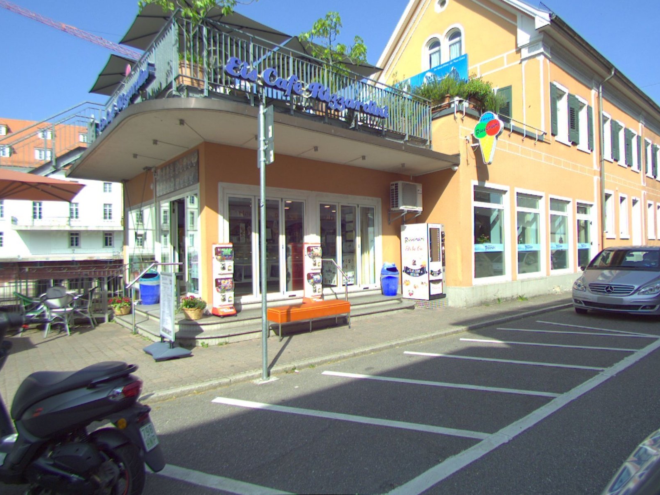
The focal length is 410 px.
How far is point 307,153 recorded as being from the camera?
869cm

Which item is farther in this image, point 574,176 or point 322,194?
point 574,176

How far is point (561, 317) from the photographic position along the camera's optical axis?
9090mm

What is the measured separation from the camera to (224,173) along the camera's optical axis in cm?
755

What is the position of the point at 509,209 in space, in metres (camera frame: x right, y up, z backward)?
(5.13, 1.04, -11.80)

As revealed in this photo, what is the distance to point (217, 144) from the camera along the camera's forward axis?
747 centimetres

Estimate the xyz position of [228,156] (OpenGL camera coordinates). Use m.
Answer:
(-1.90, 1.65, -7.63)

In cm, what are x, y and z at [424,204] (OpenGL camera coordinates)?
(255, 112, -1108)

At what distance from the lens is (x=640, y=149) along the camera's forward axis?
20612 millimetres

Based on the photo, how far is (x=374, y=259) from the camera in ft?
34.1

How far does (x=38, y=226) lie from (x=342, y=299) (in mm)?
51897

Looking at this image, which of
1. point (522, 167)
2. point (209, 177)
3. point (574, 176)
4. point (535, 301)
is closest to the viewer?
point (209, 177)

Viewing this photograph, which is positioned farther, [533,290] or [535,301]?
[533,290]

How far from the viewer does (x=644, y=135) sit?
2091cm

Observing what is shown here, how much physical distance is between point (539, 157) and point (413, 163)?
5575mm

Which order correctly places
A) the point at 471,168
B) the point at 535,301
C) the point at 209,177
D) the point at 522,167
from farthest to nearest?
1. the point at 522,167
2. the point at 535,301
3. the point at 471,168
4. the point at 209,177

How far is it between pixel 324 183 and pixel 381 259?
2486 mm

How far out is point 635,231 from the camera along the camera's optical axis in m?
19.6

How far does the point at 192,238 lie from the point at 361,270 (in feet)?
13.2

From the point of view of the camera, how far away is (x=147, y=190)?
1000cm

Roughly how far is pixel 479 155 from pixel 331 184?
424 centimetres

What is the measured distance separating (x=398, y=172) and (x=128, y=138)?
21.1 ft

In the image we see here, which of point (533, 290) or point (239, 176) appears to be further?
point (533, 290)
